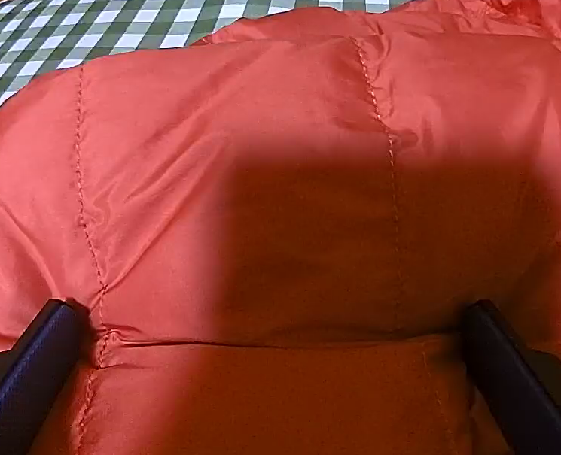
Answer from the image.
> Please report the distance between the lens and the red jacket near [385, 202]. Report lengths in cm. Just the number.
10.1
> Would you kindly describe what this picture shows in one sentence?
Two dark gripper fingers press into a red, quilted, puffy garment, with a green and white checked cloth behind it and a shadow falling across it.
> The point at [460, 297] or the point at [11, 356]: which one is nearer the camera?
point at [11, 356]
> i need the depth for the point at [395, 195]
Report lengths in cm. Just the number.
10.1
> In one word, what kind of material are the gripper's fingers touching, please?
Fabric
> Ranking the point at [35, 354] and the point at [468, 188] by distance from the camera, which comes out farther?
point at [468, 188]
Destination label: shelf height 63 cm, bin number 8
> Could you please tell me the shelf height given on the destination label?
63 cm
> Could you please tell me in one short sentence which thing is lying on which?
A red padded garment is lying on a green and white checked cloth.
